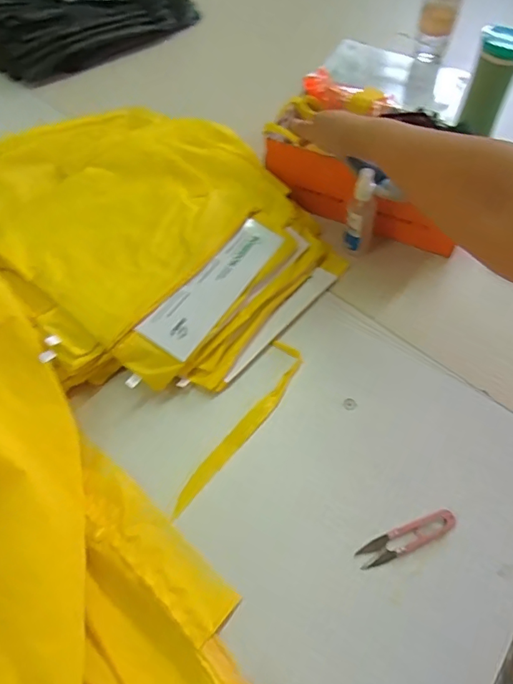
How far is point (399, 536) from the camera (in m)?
0.468
